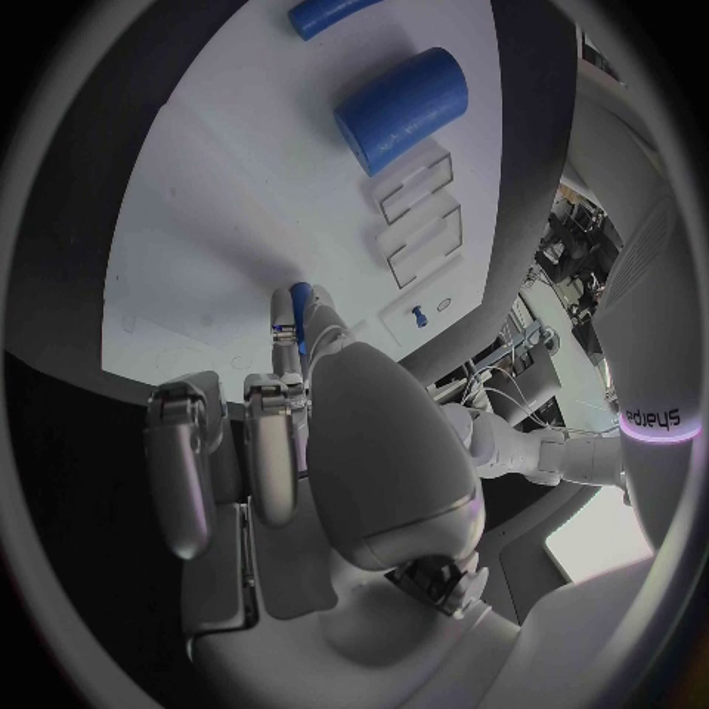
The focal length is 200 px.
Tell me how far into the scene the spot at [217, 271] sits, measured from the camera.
103 mm
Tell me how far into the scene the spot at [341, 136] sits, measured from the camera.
83 mm
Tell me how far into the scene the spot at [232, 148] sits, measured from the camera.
66 mm
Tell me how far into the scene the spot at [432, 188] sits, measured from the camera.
110 mm
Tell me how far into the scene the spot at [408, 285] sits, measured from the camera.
202 mm
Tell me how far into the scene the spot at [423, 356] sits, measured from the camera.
419 mm
